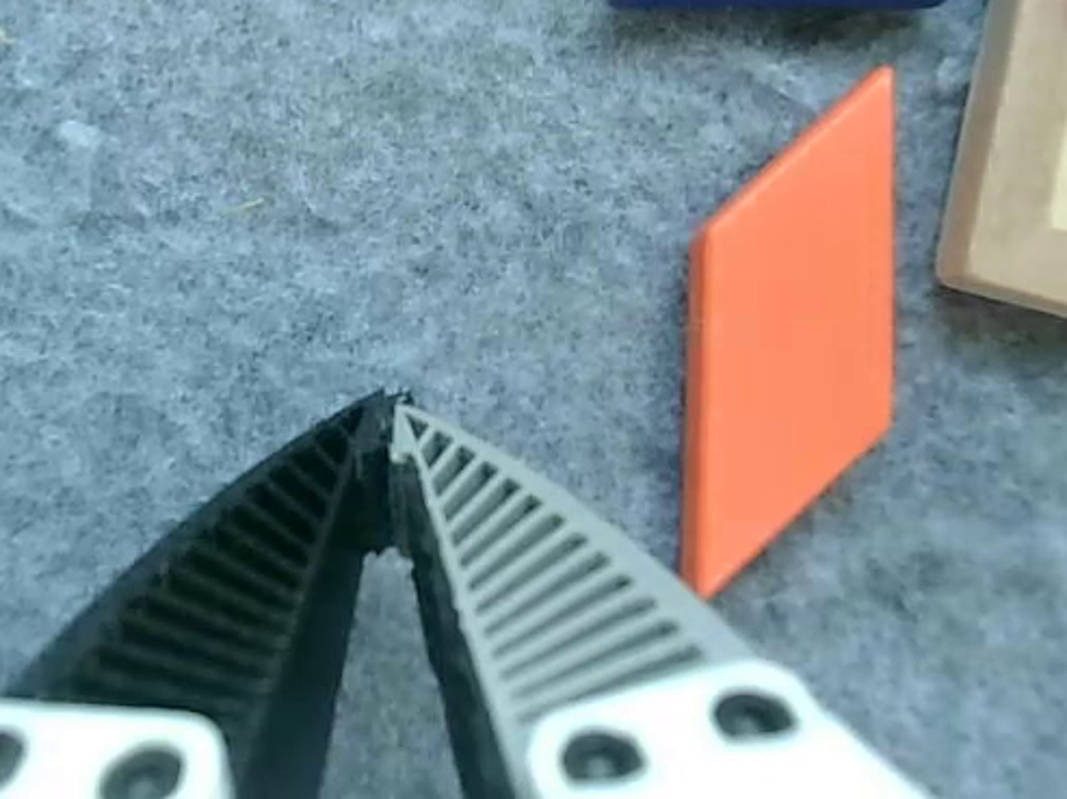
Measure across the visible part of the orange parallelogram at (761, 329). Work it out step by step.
Physical span: about 2.6 cm
Edge pixels: (688, 327), (893, 335)
Span in pixels = sqrt((893 - 688)^2 + (335 - 327)^2) = 205 px
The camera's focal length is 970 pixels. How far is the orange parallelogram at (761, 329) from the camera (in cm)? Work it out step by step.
Distance from the camera = focal length * physical span / span in pixels = 970 * 2.6 / 205 = 12.3 cm
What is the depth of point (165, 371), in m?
0.134
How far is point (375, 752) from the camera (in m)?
0.131
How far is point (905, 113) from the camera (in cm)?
13.8
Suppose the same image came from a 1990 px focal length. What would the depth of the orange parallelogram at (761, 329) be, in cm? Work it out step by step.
Distance from the camera = focal length * physical span / span in pixels = 1990 * 2.6 / 205 = 25.2 cm
